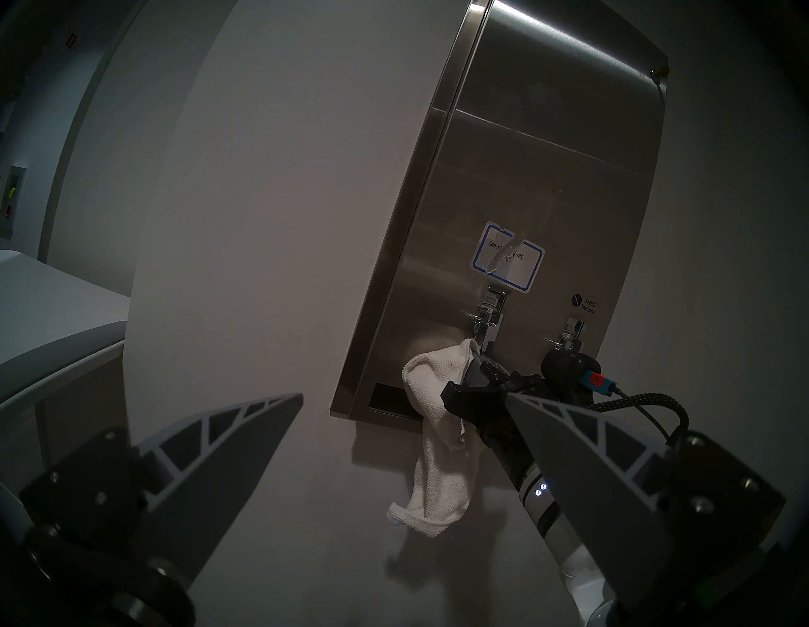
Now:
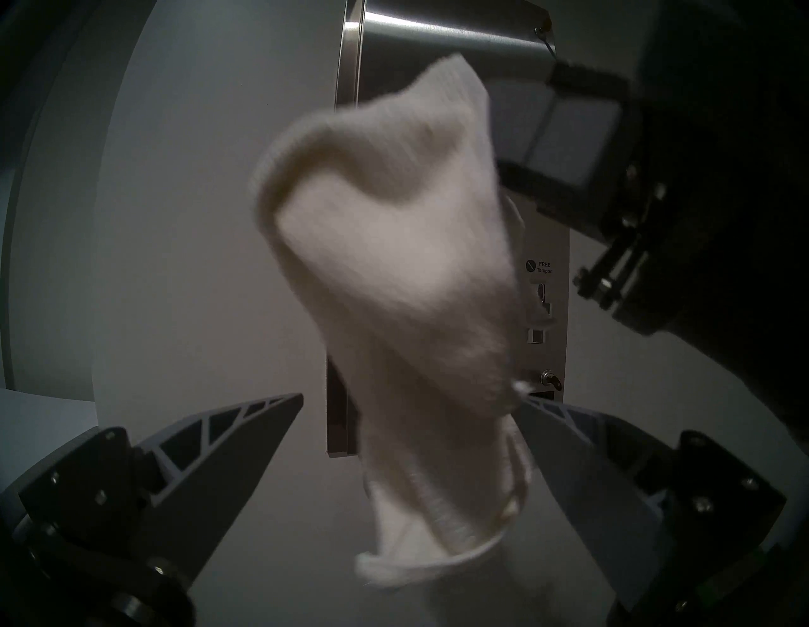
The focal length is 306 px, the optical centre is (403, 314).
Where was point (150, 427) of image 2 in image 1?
[183, 332]
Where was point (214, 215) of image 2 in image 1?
[296, 157]
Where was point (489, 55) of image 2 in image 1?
[606, 76]
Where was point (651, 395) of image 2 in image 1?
hidden
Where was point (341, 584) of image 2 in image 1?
[305, 523]
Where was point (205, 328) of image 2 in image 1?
[260, 259]
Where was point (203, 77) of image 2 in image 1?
[318, 21]
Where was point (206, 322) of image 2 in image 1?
[262, 254]
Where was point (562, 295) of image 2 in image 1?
[598, 333]
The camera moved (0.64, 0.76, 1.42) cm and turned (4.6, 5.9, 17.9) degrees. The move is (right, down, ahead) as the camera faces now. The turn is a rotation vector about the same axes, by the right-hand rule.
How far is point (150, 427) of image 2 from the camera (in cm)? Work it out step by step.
Match in image 1: (183, 332)
Lens distortion: too large to triangulate
Depth by eye ≈ 31.4 cm
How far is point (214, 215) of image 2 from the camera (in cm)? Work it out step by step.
Match in image 1: (296, 157)
Lens distortion: too large to triangulate
Depth by eye ≈ 32.5 cm
